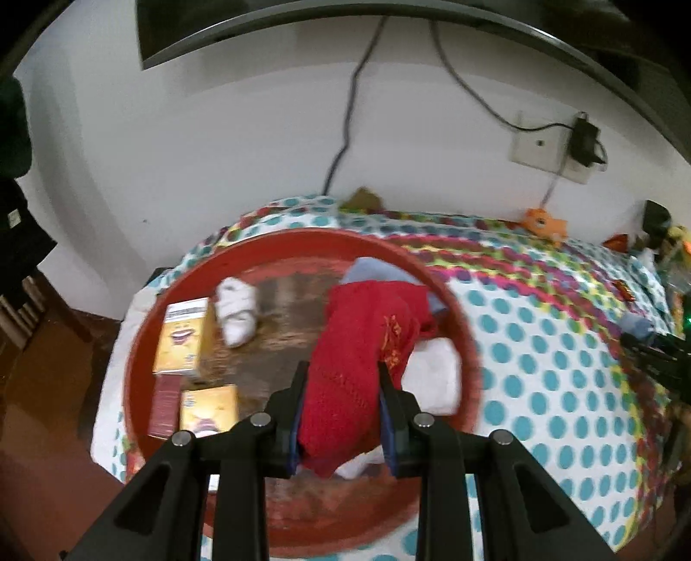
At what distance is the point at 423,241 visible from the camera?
345mm

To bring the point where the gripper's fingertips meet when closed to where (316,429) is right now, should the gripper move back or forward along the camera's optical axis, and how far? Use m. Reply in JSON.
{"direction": "back", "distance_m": 0.053}

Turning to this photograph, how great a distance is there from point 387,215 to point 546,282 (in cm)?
26.0

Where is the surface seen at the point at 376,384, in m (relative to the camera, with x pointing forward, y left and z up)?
(0.092, -0.013, -0.031)

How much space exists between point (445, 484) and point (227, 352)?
0.781 ft

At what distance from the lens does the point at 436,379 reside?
0.567 feet

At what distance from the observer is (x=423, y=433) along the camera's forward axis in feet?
0.224

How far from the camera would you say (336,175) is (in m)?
0.378

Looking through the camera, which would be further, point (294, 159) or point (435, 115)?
point (294, 159)

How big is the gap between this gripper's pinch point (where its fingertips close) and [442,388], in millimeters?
87

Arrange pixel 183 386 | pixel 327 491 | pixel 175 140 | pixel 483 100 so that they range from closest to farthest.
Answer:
pixel 327 491 < pixel 183 386 < pixel 483 100 < pixel 175 140

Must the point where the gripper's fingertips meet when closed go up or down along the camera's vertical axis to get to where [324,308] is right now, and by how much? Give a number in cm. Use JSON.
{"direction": "up", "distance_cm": 2.4}

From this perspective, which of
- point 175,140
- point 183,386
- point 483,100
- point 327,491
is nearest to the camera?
point 327,491

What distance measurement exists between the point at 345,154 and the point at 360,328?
33.2 cm

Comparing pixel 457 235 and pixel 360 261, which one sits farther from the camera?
pixel 457 235

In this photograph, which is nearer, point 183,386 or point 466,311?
point 183,386

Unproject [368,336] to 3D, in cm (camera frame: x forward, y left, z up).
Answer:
(10.3, -1.1, -1.5)

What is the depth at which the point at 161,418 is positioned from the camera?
6.46 inches

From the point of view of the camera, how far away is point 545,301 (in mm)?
263

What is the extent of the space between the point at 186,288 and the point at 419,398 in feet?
0.871

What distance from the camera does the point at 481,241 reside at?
34.3 centimetres

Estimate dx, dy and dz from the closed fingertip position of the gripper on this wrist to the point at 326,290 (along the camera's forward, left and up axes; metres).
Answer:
(0.160, 0.016, 0.043)

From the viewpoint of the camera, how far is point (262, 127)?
12.81 inches

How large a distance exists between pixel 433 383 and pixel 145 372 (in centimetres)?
26.1

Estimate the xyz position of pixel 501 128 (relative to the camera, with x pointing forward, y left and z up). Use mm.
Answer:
(268, -228, 241)

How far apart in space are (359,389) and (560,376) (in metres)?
0.253

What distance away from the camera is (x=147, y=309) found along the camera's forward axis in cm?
47.7
